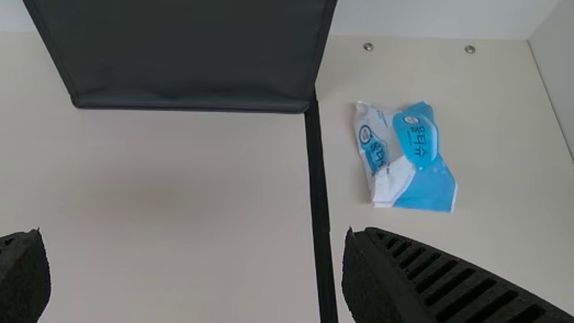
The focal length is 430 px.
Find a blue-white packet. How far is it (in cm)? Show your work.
Location: (407, 173)
Edge pixels: (365, 167), (438, 148)
Size in the image = √((438 - 365)² + (167 - 148)²) = 75 px
Actual size ≈ 7.8 cm
Depth = focal length · actual size / size in the image = 430 · 7.8 / 75 = 44.7 cm
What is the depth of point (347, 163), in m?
0.510
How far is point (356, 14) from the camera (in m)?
0.574
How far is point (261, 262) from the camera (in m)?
0.457
